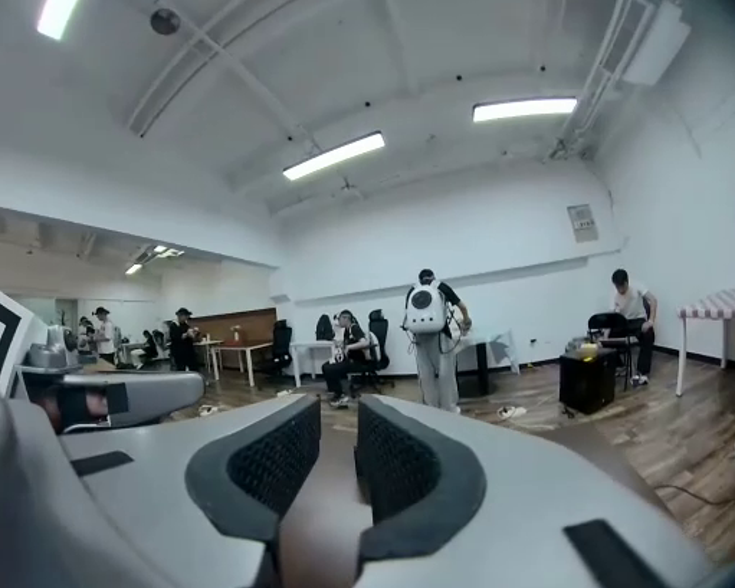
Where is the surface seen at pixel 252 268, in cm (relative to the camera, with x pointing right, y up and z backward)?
(-266.0, 60.4, -463.1)

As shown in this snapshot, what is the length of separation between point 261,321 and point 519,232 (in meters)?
5.19

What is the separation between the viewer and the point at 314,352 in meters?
3.96

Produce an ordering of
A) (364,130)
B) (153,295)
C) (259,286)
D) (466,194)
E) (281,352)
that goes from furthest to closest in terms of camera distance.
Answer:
(153,295), (259,286), (281,352), (466,194), (364,130)

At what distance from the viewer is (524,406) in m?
1.93

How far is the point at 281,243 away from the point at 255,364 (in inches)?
102.28

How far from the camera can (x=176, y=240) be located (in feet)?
6.87

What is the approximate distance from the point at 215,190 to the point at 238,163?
0.55m

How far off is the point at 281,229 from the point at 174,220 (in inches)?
88.61

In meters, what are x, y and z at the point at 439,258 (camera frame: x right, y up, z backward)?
(1.143, 0.564, -3.401)

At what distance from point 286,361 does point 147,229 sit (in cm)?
303.5

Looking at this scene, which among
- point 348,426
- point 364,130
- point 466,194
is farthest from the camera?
point 466,194

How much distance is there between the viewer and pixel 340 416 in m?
2.39

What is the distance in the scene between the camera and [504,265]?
3091 millimetres

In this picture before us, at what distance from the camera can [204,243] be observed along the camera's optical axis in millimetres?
2504

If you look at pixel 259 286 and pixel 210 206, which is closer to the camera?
pixel 210 206

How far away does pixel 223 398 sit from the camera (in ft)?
9.45

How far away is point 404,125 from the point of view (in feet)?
8.25

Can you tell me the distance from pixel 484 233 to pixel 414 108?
6.703 ft

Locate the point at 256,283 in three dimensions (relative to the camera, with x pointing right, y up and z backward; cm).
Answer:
(-250.5, 22.7, -457.2)

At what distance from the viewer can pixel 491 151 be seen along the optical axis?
2.85 m

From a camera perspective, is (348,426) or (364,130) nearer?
(348,426)

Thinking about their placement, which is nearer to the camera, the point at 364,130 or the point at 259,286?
the point at 364,130
